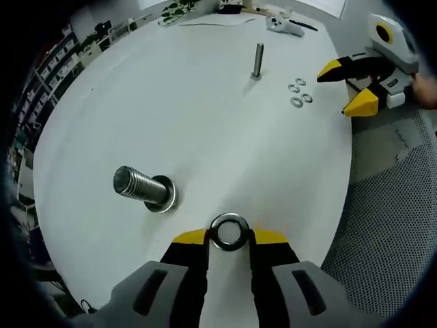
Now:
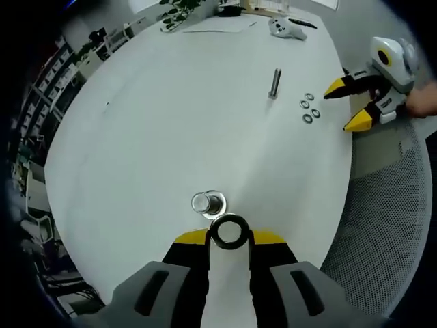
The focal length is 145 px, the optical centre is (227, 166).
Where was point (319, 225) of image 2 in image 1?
[309, 234]
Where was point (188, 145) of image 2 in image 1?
[152, 126]
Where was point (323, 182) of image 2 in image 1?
[316, 177]
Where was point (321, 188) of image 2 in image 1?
[314, 185]
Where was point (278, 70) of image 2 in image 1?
[261, 45]
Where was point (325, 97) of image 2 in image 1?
[318, 79]
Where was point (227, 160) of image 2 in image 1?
[190, 142]
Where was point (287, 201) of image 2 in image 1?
[265, 199]
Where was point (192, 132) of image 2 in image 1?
[159, 112]
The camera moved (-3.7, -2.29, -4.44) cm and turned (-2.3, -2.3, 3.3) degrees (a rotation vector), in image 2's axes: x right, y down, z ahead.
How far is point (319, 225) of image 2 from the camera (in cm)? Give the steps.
Match in image 1: (309, 234)
Lens distortion: too large to triangulate
Depth ≈ 16.4 cm
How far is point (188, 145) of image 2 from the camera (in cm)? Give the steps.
Match in image 1: (152, 126)
Lens distortion: too large to triangulate
Depth ≈ 21.6 cm
